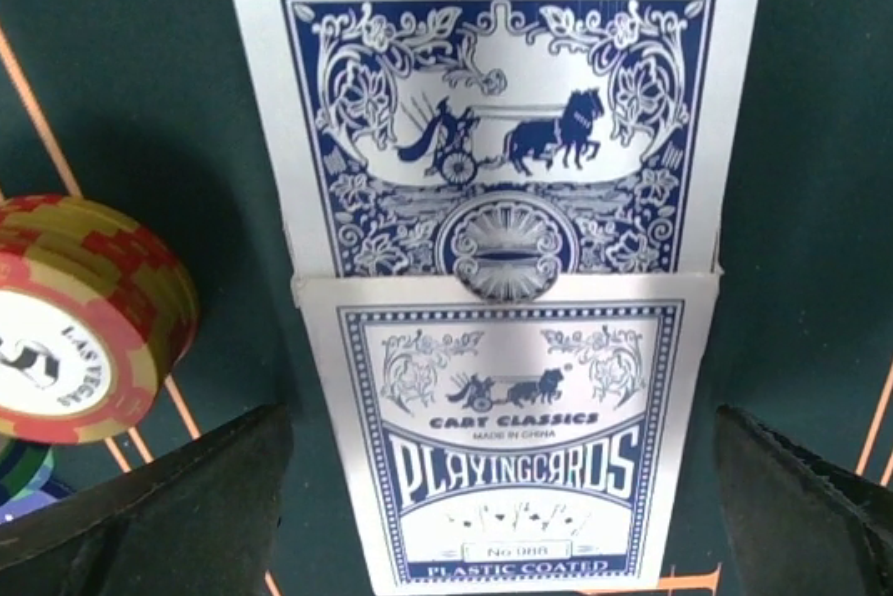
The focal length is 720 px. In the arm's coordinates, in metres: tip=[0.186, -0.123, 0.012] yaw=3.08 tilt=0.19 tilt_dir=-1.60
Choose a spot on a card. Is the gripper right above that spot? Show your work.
Card: pixel (511, 404)
Going straight down, the gripper lands at: (501, 419)
Gap right in the image ≈ 0.003 m
Gap up in the image ≈ 0.018 m
Image right, in the arm's axes = (cos(yaw), sin(yaw)) = (cos(3.08), sin(3.08)) = (-0.998, 0.062)
Image up, in the arm's axes = (-sin(yaw), cos(yaw)) = (-0.062, -0.998)
Move = gap right × image right + gap up × image up = 0.003 × (-0.998, 0.062) + 0.018 × (-0.062, -0.998) = (-0.004, -0.018) m
New position = tip + move = (0.186, -0.123) + (-0.004, -0.018) = (0.182, -0.141) m
Distance to move = √((-0.004)² + (-0.018)²) = 0.018 m
Lined up (within 0.02 m)? 0.018 < 0.02, so yes
